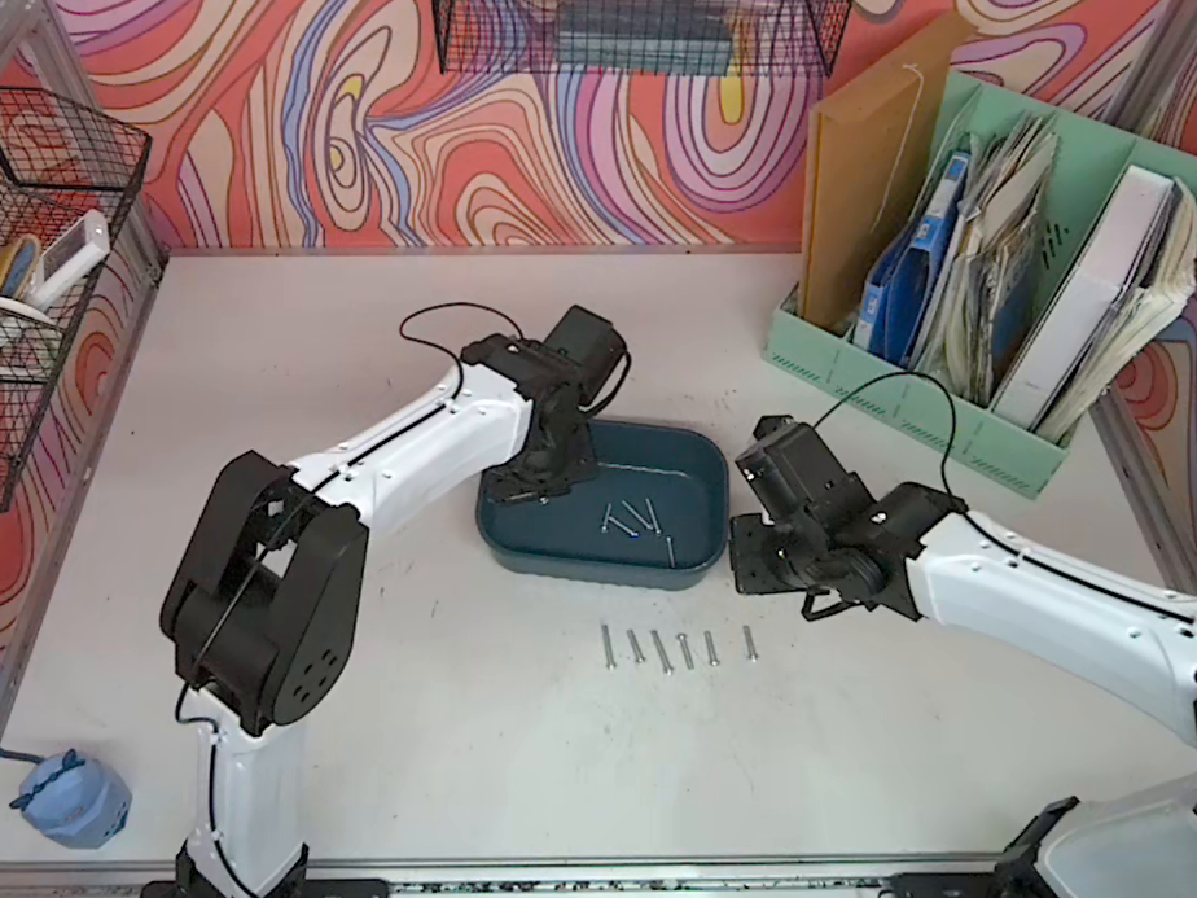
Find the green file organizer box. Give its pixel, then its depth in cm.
(994, 274), 91.2 cm
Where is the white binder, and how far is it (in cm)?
(1126, 236), 87.3 cm
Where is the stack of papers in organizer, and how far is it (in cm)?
(1007, 163), 95.1 cm
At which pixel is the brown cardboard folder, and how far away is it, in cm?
(864, 143), 89.0 cm
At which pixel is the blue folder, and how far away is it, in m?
(897, 301), 0.996 m
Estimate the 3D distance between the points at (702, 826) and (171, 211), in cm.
94.1
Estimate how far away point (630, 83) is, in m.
1.088
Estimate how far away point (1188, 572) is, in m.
0.995
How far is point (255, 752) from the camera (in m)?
0.540
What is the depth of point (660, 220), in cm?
124.1
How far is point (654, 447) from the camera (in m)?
1.000
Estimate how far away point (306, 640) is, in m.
0.495
